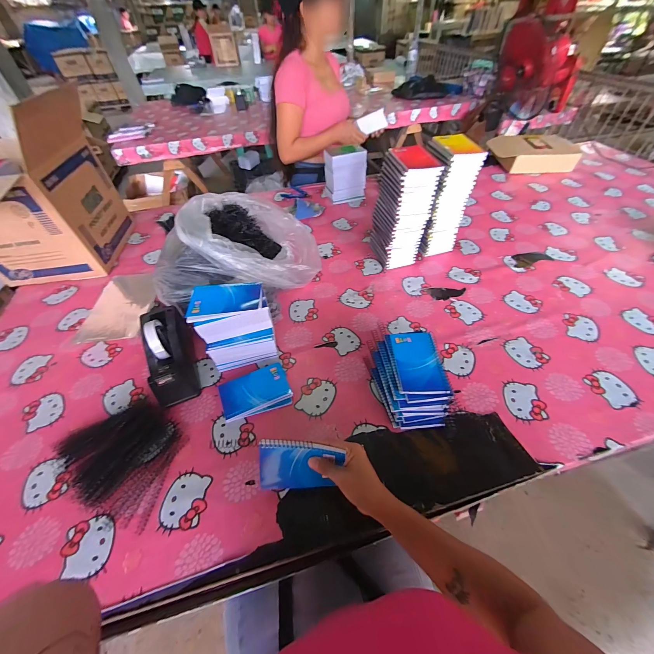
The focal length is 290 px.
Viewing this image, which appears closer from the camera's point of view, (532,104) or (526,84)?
(526,84)

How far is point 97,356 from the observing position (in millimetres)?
687

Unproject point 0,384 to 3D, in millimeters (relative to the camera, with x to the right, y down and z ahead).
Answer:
(-749, 131, 655)

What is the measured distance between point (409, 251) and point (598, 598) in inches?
60.94

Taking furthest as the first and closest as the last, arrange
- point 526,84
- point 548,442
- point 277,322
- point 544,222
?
point 526,84 → point 544,222 → point 277,322 → point 548,442

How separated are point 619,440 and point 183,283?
0.930m

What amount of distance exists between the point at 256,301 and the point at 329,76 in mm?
1161

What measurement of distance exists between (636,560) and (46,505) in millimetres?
2044

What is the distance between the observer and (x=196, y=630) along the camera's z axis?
3.357ft

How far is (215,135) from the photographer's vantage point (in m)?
1.840

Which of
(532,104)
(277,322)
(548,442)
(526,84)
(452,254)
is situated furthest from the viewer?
(532,104)

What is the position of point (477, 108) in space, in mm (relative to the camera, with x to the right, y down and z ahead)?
(1122, -1632, 2132)

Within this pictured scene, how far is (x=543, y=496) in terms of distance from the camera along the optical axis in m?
1.298

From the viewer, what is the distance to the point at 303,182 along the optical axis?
133.9 cm

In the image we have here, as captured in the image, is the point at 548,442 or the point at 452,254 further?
the point at 452,254

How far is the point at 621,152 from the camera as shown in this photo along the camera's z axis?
1.399 metres

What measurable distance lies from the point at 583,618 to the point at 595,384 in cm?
115.8

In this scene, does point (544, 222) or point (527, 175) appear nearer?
point (544, 222)

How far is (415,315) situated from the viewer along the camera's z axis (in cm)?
73.2

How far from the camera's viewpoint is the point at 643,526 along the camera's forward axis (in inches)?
50.58

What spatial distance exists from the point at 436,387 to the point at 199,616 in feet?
4.199

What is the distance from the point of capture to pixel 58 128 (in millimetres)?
740

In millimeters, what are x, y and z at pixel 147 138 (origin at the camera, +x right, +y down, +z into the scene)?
(-1216, -1276, 1939)
